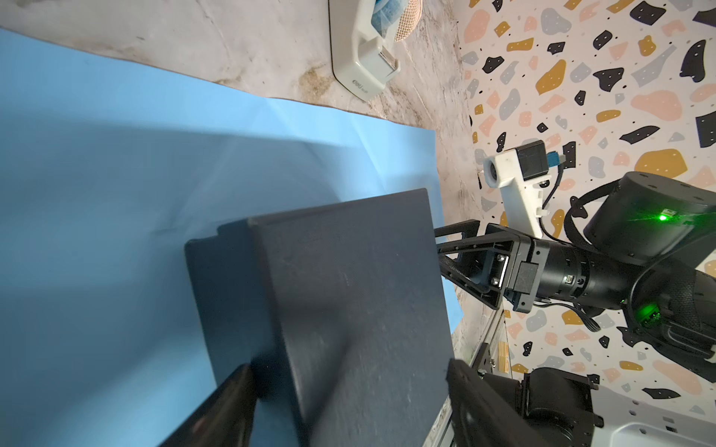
Work out how far the grey tape dispenser at pixel column 364, row 58 is from the camera's viewpoint. I need it in millimeters. Answer in a sentence.
Answer:
It's roughly 209 mm from the lens.
How much should the hand move in the plane at right angles to the fingers to point right at the grey tape dispenser at pixel column 364, row 58? I need it in millimeters. Answer in a sentence.
Answer:
I'd say 12 mm right and 118 mm up.
